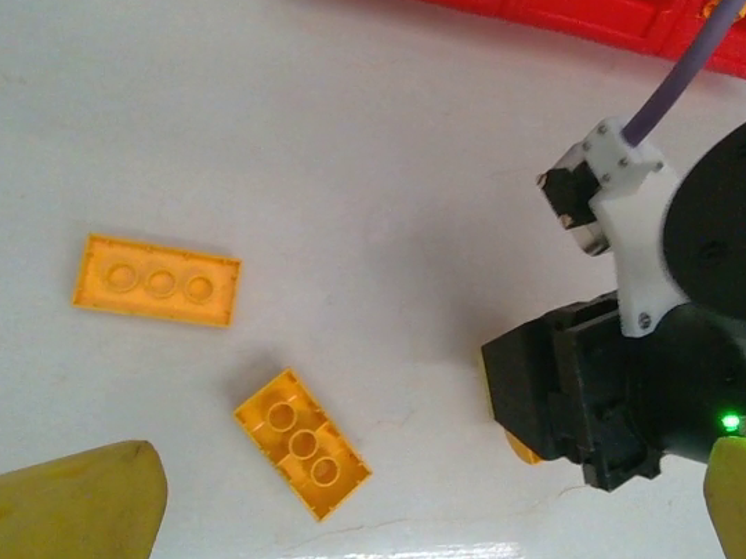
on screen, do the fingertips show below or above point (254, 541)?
The fingertips appear above point (254, 541) in the photo.
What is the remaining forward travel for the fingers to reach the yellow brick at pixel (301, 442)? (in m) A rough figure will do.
About 0.11 m, forward only.
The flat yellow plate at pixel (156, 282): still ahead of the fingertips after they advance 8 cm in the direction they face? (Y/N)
Y
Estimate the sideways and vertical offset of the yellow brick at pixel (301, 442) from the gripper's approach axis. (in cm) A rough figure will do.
To center the yellow brick at pixel (301, 442) on the tool axis, the gripper moves 6 cm to the left and 10 cm down.
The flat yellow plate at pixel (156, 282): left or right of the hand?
Pretty sure it's left.
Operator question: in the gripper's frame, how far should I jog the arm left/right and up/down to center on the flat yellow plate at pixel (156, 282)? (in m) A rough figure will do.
The gripper should go 0.12 m to the left and 0.04 m down.
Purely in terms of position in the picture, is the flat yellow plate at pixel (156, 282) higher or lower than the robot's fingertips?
In the picture, the flat yellow plate at pixel (156, 282) appears higher than the robot's fingertips.
